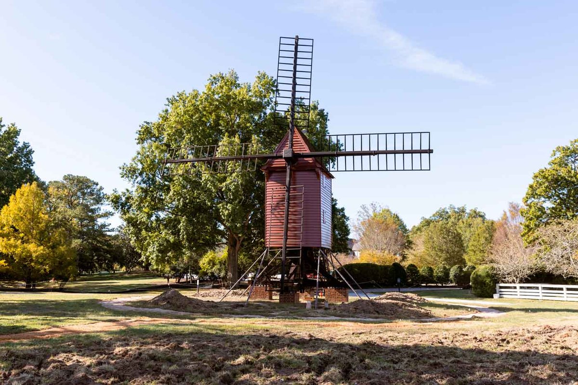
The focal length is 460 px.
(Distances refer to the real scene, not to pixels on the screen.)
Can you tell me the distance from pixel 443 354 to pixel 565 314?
11.0 metres

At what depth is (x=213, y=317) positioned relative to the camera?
44.6 feet

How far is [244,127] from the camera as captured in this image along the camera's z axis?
2711 centimetres

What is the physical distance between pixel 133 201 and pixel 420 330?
20632 millimetres

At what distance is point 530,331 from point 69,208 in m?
61.5

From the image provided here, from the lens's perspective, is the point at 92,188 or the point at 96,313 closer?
the point at 96,313

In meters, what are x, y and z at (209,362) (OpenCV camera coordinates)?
(-1.23, 2.64, 7.05)

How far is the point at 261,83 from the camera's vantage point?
91.5 ft

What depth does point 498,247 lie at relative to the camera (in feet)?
121

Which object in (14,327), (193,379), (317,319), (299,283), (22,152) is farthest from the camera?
(22,152)

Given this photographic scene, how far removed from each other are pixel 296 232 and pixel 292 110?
18.9ft

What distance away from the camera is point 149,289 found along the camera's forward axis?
31969 millimetres

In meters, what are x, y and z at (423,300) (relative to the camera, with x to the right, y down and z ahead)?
(5.88, 4.72, 19.95)

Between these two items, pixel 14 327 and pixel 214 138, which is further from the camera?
pixel 214 138

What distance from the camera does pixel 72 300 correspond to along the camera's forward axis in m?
19.2

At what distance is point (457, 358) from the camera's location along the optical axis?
24.8ft

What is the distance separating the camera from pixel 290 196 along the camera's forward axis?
2091cm

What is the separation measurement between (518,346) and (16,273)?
3064 centimetres

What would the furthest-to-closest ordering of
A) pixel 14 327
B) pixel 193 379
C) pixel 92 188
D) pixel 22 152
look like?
pixel 92 188
pixel 22 152
pixel 14 327
pixel 193 379

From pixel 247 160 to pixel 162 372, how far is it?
59.5 feet

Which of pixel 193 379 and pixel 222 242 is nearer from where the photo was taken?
pixel 193 379

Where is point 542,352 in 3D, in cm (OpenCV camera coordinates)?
(444, 281, 798)

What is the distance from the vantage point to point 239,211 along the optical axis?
23.9 meters
